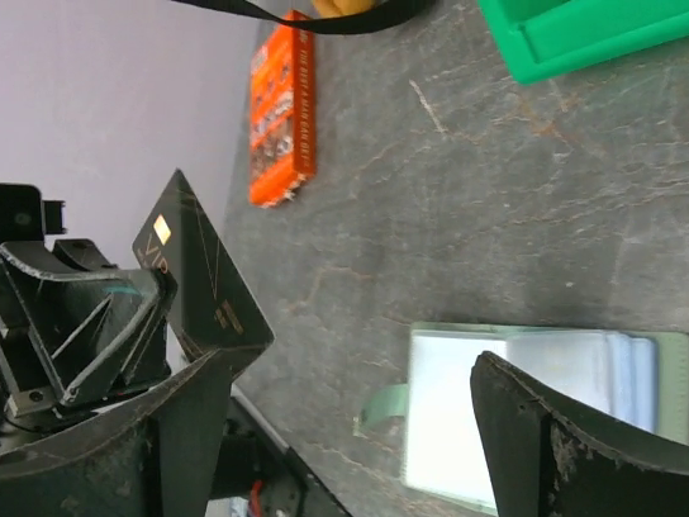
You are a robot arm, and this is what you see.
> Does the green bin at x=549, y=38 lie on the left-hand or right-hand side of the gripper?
right
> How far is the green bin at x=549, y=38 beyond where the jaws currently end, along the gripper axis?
~15.7 cm
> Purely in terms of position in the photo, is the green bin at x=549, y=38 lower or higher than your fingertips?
higher
